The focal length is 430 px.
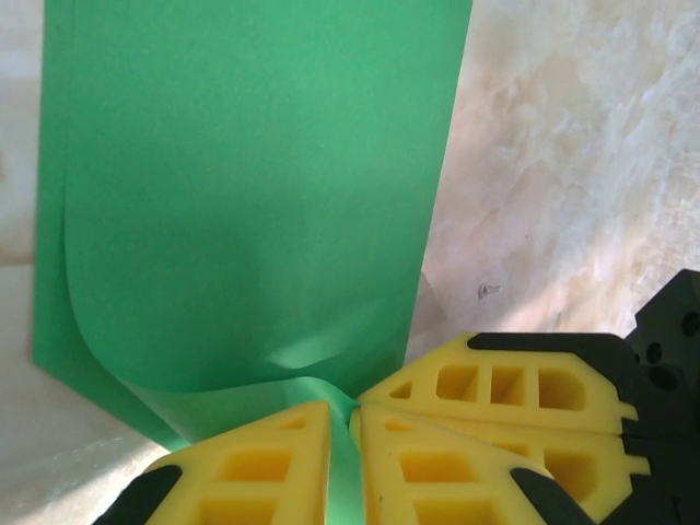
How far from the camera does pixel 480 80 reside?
133mm

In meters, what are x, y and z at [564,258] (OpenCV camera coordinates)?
(0.105, -0.004, 0.203)

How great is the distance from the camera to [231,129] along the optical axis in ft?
0.286

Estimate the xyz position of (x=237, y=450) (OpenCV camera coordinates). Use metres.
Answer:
(-0.017, 0.030, 0.071)

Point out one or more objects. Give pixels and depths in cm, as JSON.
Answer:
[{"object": "paper", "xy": [252, 197], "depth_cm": 9.4}]

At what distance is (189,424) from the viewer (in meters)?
0.097

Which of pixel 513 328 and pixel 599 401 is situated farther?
pixel 513 328

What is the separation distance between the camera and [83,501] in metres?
0.087

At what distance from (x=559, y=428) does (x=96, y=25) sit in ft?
0.378

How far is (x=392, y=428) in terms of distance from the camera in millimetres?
79

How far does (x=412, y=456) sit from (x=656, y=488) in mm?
47

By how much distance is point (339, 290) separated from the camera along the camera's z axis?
0.384 ft

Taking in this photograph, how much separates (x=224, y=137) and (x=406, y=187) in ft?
0.184

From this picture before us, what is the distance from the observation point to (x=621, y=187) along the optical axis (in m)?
0.227

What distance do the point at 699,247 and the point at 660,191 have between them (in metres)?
0.150

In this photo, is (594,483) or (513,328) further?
(513,328)

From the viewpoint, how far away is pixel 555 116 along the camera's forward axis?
16.6cm

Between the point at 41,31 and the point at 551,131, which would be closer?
the point at 41,31
